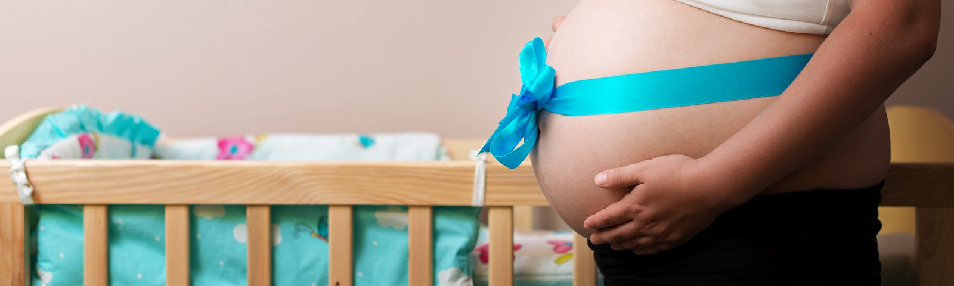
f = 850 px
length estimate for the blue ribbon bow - 14.5 cm
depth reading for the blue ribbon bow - 92.6 cm
